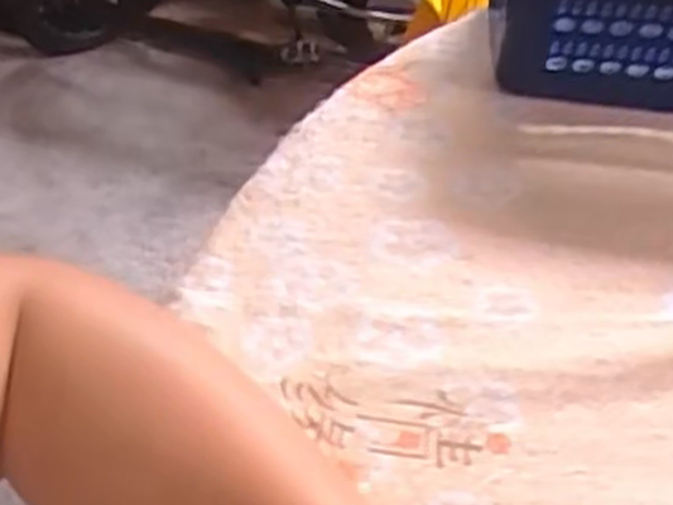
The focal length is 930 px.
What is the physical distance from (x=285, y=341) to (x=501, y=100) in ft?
0.79

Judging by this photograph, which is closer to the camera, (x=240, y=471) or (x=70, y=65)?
(x=240, y=471)

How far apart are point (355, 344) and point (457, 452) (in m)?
0.06

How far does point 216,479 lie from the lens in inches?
10.72

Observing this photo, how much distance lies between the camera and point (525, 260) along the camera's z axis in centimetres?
45.6

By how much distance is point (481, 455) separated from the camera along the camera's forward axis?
0.36 metres

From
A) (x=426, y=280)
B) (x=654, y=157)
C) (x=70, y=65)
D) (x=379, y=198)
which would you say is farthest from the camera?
(x=70, y=65)

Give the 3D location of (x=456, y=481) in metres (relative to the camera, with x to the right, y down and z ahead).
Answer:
(0.044, 0.086, 0.353)

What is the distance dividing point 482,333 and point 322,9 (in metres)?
1.66

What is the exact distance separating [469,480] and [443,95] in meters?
0.27

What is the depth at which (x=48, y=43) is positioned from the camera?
1820 mm

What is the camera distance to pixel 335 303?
1.358 ft

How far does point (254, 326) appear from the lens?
39.6cm

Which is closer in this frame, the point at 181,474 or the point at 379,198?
the point at 181,474

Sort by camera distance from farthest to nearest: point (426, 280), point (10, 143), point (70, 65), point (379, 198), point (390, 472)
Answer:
point (70, 65) → point (10, 143) → point (379, 198) → point (426, 280) → point (390, 472)

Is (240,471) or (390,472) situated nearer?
(240,471)

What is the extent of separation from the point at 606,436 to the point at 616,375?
31 millimetres

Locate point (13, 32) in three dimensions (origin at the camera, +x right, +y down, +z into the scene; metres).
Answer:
(-0.653, -0.445, 1.837)

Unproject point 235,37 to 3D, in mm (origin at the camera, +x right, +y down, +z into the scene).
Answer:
(-225, -473, 2054)

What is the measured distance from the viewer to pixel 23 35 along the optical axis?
5.998 feet

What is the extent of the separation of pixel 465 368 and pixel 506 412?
0.03m

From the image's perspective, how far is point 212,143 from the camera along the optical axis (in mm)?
1786

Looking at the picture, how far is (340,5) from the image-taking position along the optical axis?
6.433 ft
